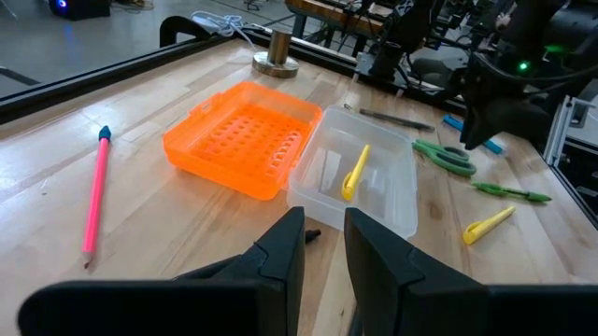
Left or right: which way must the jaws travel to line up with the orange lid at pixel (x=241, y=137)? Confirmed: left.
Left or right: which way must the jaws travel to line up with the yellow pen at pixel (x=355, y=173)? Confirmed: right.
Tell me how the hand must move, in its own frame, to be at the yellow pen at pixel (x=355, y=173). Shift 5.6 cm right, 7.5 cm down and 25.3 cm forward.
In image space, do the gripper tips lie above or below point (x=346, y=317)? In the image, the gripper tips are above point (x=346, y=317).
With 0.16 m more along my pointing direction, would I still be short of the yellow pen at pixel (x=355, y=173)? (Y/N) Y
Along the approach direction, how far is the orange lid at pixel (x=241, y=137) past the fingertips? Approx. 28.5 cm.
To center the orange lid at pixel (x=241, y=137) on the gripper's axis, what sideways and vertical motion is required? You'd move 8.8 cm left and 3.8 cm down.
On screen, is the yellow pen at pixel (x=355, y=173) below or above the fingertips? In the photo, the yellow pen at pixel (x=355, y=173) is above the fingertips.
